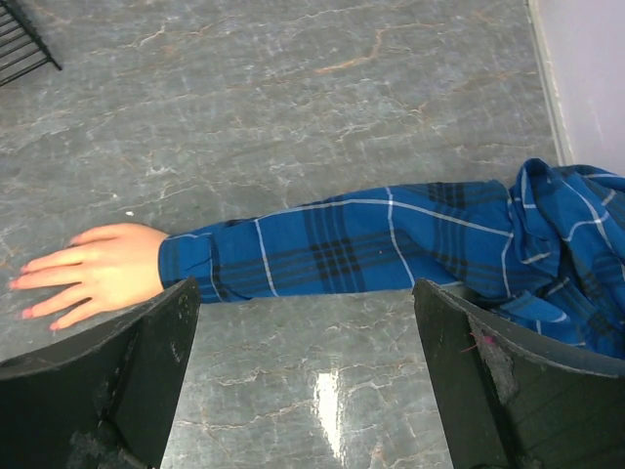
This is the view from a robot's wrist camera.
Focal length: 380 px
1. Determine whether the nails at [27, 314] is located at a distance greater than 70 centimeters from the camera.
No
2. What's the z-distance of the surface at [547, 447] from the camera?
Approx. 7.0 centimeters
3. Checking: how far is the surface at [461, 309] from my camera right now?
Approx. 11.0 centimeters
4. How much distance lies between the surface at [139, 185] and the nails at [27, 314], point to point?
Approx. 16.6 centimeters
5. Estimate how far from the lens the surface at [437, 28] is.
Approx. 50.0 centimeters
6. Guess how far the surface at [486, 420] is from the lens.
Approx. 9.0 centimeters
